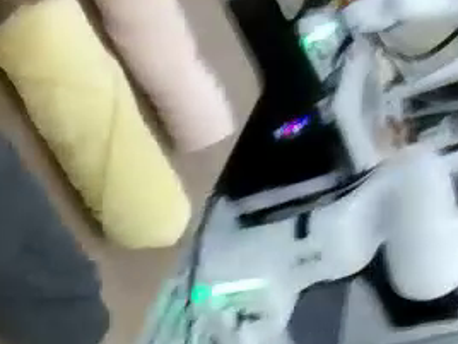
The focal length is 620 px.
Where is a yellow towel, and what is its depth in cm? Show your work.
Location: (69, 81)
Endpoints: (20, 8), (172, 242)
Span in pixels = sqrt((172 - 20)**2 + (242 - 8)**2) = 279 px
True span ~ 22.6 cm
Depth = focal length * true span / span in pixels = 620 * 22.6 / 279 = 50.2 cm
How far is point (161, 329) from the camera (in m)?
0.836
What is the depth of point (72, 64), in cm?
46.6
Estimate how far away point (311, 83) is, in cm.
192.7
